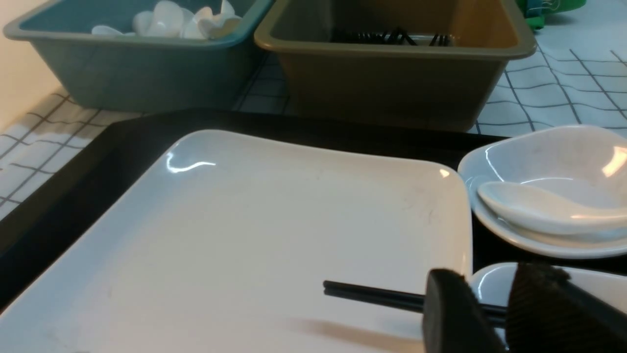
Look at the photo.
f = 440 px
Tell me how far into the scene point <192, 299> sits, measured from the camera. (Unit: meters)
Maybe 0.28 m.
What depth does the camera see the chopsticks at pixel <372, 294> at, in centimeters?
It's 24 cm away.
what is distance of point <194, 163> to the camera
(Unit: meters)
Roughly 0.38 m from the viewpoint.
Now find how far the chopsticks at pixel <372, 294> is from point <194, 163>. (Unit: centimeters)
That's roughly 21 cm.
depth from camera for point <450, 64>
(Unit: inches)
Estimated at 14 in.
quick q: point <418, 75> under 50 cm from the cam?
Yes.
